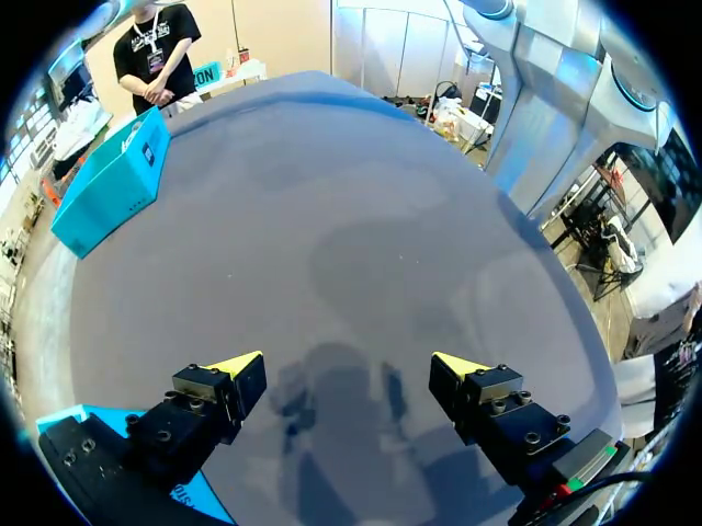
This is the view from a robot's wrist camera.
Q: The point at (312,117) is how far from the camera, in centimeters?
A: around 47.8 centimeters
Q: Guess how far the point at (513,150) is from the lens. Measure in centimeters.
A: around 51.5 centimeters
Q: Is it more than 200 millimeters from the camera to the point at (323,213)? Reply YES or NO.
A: YES
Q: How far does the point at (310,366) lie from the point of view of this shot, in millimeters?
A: around 224 millimeters
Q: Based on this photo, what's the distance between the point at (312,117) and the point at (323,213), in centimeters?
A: around 33.5 centimeters
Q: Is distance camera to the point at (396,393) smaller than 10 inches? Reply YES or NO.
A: YES
